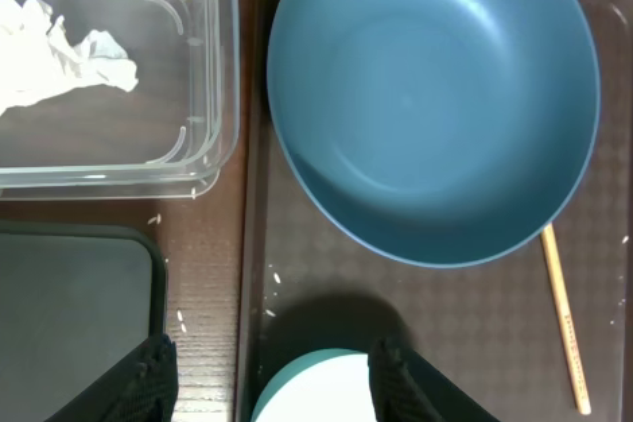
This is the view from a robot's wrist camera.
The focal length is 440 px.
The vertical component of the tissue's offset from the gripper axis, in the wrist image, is 51 mm up.
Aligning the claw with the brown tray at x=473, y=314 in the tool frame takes 138 mm right and 127 mm down.
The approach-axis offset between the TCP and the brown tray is 163 mm.
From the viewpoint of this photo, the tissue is 206 mm away.
